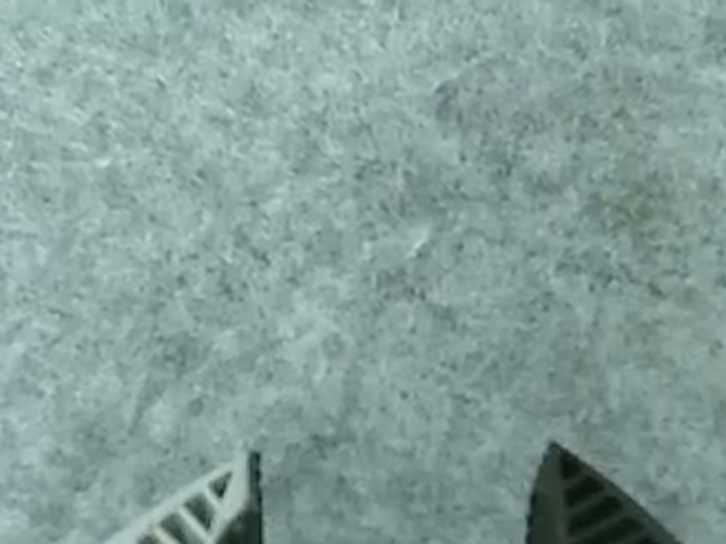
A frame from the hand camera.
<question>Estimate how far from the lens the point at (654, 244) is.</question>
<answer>It's roughly 16.4 centimetres from the lens.</answer>
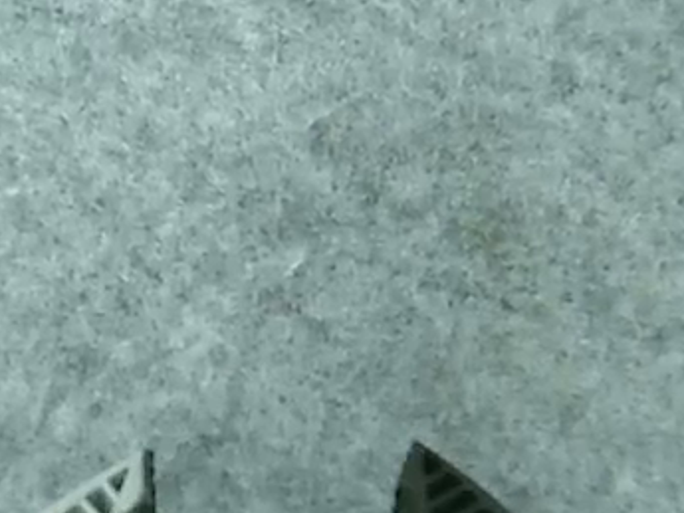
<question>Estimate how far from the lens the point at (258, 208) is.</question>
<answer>It's roughly 15.5 centimetres from the lens.</answer>
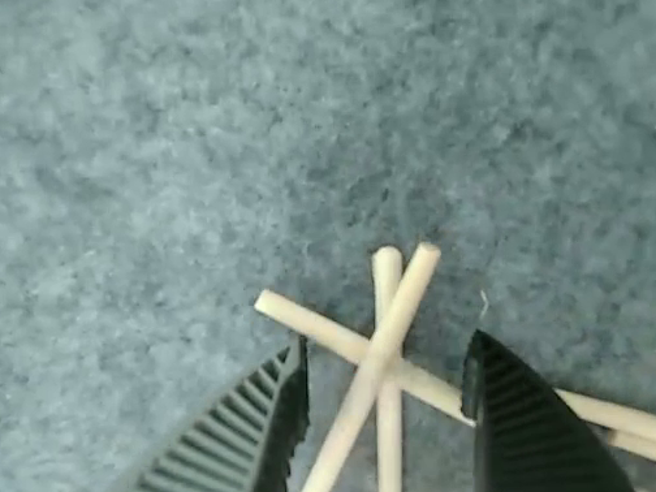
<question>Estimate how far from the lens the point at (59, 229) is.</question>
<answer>It's roughly 11.7 centimetres from the lens.</answer>
